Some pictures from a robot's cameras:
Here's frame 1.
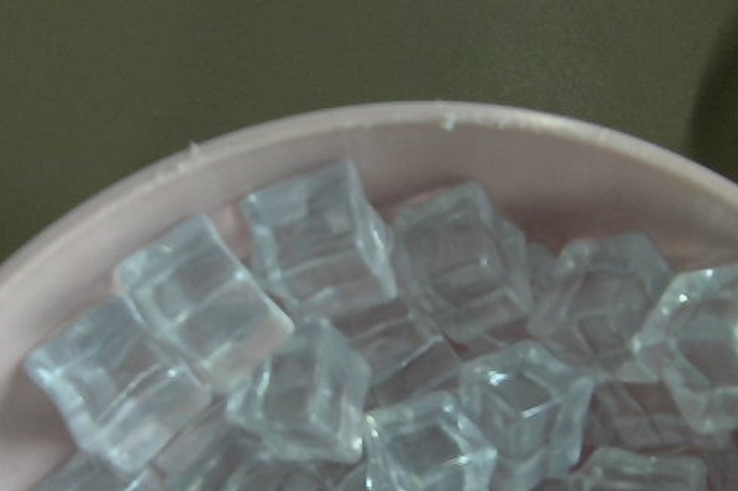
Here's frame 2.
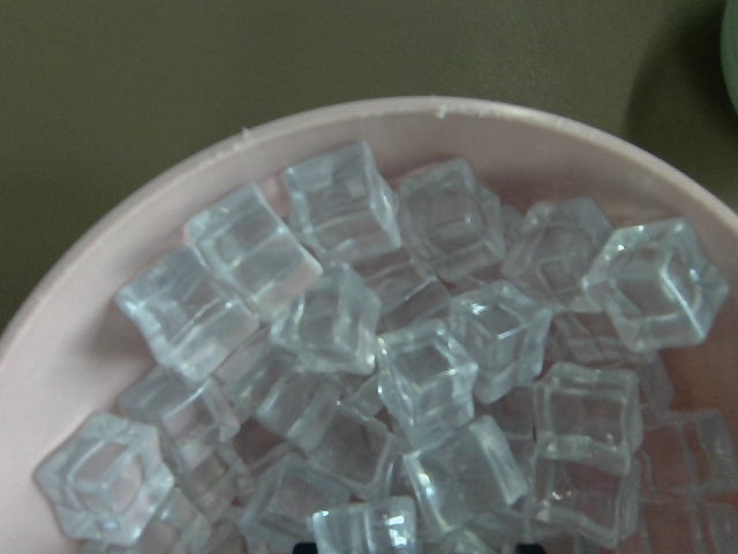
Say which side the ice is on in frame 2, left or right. Left.
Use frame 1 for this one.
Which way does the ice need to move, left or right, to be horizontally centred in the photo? Right.
